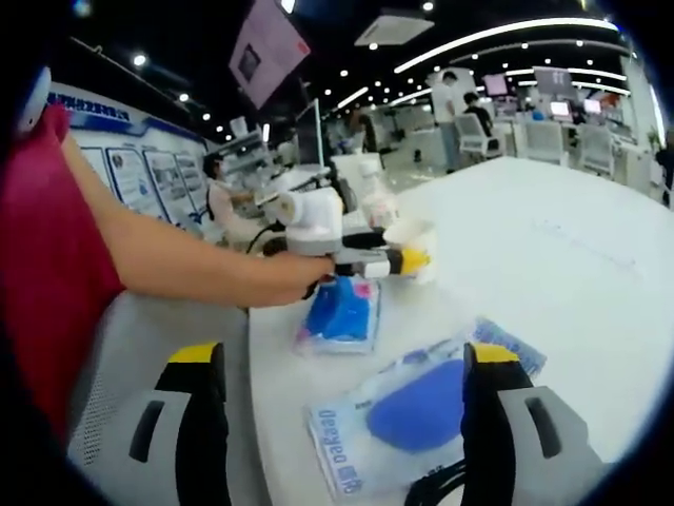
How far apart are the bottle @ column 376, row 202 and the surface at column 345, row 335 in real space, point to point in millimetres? 210
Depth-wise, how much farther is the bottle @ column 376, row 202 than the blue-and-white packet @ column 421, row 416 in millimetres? 207
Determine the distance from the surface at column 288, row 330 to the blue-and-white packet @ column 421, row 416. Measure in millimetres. 231
